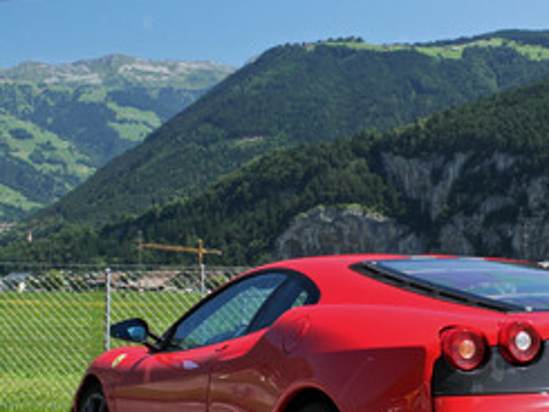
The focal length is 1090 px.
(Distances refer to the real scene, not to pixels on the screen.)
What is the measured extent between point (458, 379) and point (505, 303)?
1.88ft

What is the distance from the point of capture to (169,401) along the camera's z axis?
217 inches

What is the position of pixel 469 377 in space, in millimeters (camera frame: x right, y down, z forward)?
(659, 583, 3646)

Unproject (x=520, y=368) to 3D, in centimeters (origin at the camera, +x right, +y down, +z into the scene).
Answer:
(84, 56, 367)

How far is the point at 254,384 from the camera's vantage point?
184 inches

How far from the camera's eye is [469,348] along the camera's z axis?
145 inches

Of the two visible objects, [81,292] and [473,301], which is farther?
[81,292]

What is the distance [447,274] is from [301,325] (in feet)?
2.38

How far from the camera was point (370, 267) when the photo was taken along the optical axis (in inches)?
191

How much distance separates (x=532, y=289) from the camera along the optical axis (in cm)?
447

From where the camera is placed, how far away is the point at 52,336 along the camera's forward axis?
16.8m

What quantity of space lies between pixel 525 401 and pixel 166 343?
106 inches

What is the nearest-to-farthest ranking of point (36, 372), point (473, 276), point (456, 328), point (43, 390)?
point (456, 328) → point (473, 276) → point (43, 390) → point (36, 372)

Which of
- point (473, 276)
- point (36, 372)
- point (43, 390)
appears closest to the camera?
point (473, 276)

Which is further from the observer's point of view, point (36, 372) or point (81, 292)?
point (36, 372)

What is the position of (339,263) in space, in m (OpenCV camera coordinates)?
(0.30, 0.26, 5.03)

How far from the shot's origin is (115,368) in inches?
249

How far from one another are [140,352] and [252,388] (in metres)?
1.68

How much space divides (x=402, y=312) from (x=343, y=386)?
352 millimetres

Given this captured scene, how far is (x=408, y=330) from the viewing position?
390cm

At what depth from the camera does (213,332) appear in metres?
5.41

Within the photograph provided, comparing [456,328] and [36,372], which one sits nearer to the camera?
[456,328]

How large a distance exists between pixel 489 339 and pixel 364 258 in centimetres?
145
